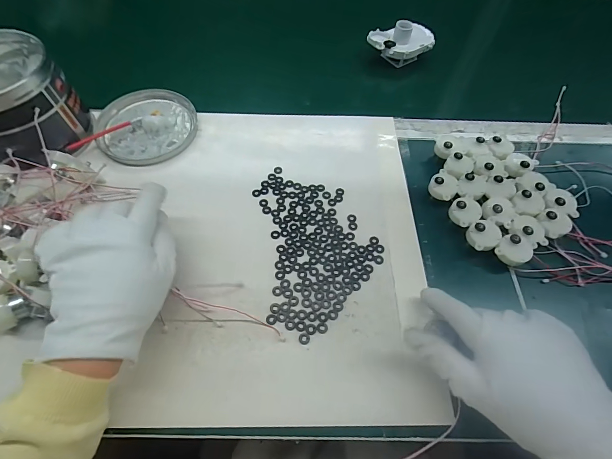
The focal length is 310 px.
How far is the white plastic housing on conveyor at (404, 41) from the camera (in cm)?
50.7
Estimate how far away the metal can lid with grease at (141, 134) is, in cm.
42.9
